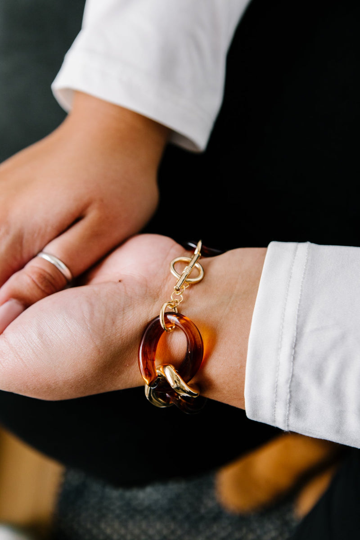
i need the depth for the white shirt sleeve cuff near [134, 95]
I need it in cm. 27.6 cm
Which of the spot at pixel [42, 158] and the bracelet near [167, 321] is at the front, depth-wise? the bracelet near [167, 321]
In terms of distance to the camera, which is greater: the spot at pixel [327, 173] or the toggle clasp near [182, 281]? the spot at pixel [327, 173]
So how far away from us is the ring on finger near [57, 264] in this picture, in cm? 26.1 cm
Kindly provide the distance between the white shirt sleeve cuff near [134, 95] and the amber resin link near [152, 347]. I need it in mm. 119 mm
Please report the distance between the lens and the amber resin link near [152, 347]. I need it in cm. 23.6 cm
